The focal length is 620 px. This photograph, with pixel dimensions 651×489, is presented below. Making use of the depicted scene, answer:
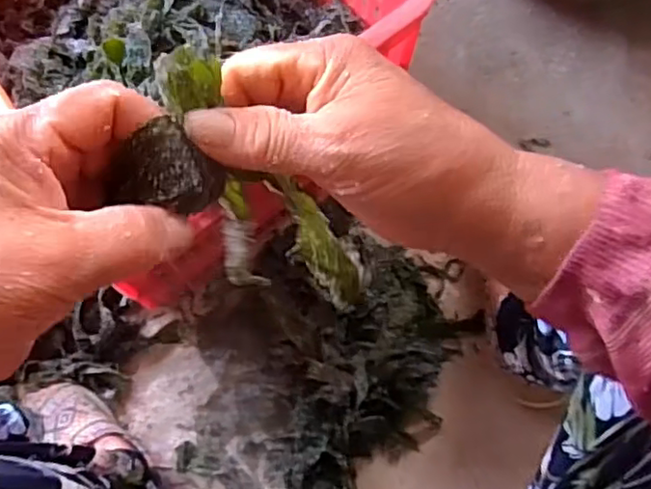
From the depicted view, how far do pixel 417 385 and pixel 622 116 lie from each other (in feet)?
1.379

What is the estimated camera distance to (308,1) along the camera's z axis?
0.585m

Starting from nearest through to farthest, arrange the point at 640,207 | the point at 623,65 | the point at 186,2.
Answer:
the point at 640,207
the point at 186,2
the point at 623,65

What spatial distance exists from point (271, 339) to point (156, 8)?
35.2 centimetres

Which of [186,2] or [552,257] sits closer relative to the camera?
[552,257]

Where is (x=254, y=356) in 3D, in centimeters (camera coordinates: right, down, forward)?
(-7.8, 11.1, 67.2)

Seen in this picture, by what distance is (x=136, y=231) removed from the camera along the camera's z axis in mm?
190

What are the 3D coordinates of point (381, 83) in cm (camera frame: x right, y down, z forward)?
(1.8, -5.6, 20.9)

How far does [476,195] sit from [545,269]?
0.120 ft

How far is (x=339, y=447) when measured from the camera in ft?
2.057

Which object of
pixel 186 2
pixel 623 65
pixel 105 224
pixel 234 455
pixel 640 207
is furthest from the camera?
pixel 623 65

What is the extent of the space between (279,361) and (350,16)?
0.351 metres

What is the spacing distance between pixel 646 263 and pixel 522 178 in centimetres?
4.4

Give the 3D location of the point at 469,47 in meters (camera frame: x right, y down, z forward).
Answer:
(0.185, -0.260, 0.802)

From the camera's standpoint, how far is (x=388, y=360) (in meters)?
0.640

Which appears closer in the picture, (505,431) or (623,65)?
(505,431)

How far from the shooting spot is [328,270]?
0.334 meters

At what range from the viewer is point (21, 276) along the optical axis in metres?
0.168

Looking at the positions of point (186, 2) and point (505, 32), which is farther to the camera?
point (505, 32)

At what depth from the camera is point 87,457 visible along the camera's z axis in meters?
0.479

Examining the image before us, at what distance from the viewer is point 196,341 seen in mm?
678

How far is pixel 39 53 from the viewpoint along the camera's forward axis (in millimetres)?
577

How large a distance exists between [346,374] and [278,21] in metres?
0.340
